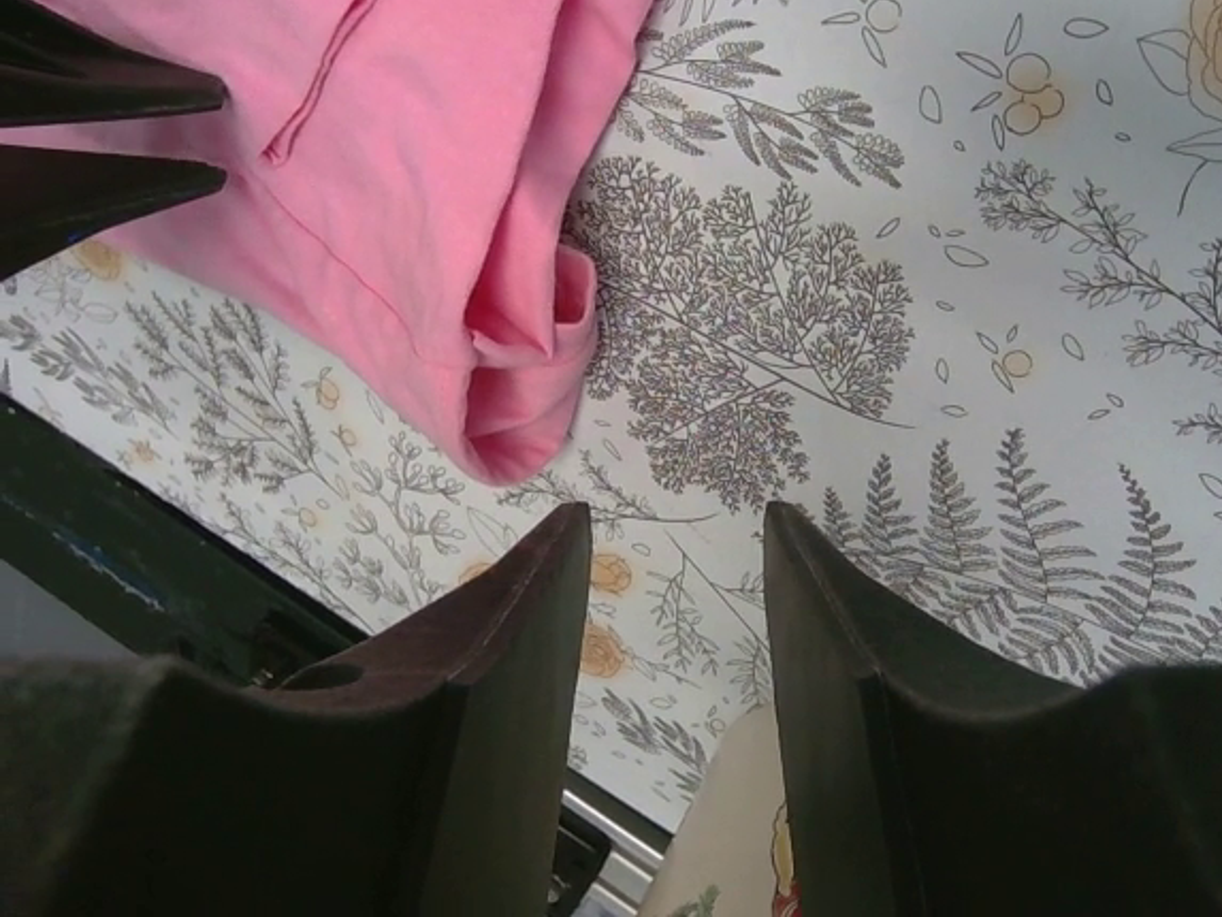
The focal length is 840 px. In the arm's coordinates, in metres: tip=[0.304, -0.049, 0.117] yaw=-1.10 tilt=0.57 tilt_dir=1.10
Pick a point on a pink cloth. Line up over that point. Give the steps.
Pink cloth: at (423, 52)
Spot straight below the gripper: (813, 339)
Offset right in the image ≈ -0.105 m
Offset up in the image ≈ 0.076 m
Image right, in the arm's axes = (cos(yaw), sin(yaw)) = (cos(-1.10), sin(-1.10)) = (0.454, -0.891)
Image up, in the arm's axes = (-sin(yaw), cos(yaw)) = (0.891, 0.454)
Move = offset right * image right + offset up * image up = -0.105 * (0.454, -0.891) + 0.076 * (0.891, 0.454) = (0.020, 0.128) m
Goal = tip + move = (0.304, -0.049) + (0.020, 0.128) = (0.324, 0.079) m
Length of the move = sqrt(0.020^2 + 0.128^2) = 0.130 m
Already lined up (within 0.02 m)? 0.130 >= 0.02, so no
